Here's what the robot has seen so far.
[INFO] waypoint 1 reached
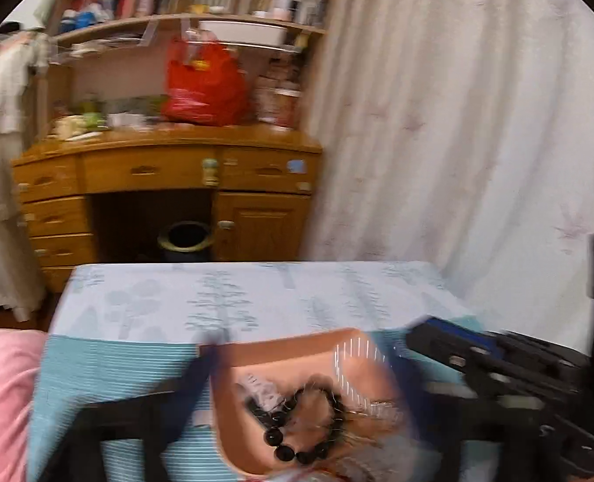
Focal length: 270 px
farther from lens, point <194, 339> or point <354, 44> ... point <354, 44>
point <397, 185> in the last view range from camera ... 628 millimetres
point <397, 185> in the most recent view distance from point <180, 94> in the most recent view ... 780 millimetres
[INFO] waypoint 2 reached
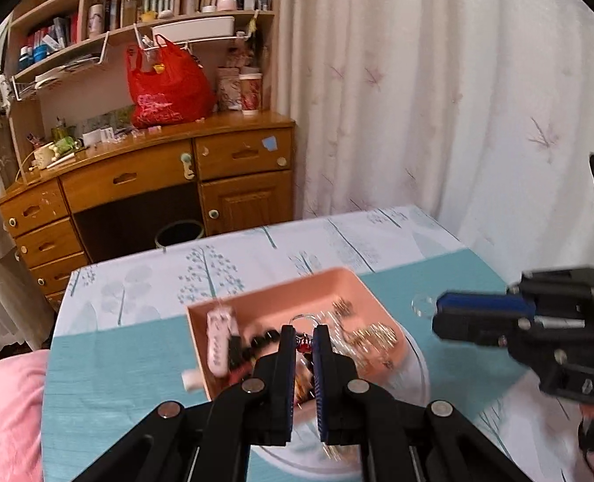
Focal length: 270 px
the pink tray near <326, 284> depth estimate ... 301 millimetres
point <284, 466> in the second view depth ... 161 millimetres
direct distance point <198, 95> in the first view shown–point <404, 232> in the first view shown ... 789 millimetres
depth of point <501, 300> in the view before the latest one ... 353 millimetres
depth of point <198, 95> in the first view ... 786 millimetres
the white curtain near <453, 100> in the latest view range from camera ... 414 millimetres
